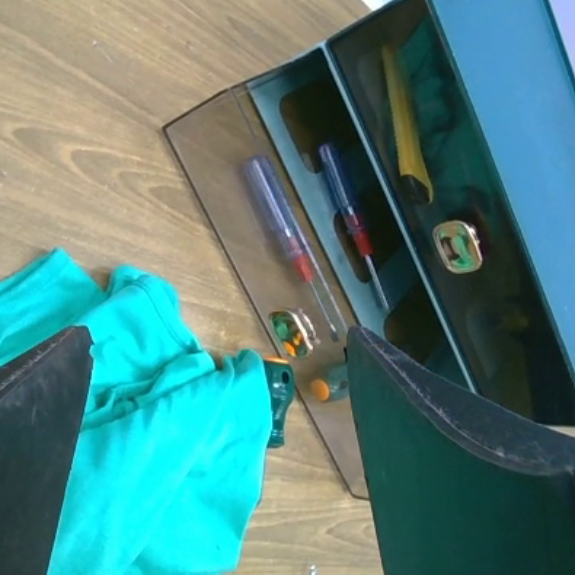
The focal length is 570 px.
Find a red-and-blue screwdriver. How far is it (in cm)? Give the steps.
Position in the image: (344, 198)
Opposite edges: (324, 144), (385, 310)
Apparent size = √((385 − 324)² + (310 − 144)²) = 177 px
Actual size ≈ 16.0 cm
Depth = focal length × actual size / apparent size = 570 × 16.0 / 177 = 51.5 cm
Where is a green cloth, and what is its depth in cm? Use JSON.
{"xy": [163, 492], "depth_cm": 28.1}
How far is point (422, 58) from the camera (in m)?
0.357
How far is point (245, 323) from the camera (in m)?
0.417
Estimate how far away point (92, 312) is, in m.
0.305
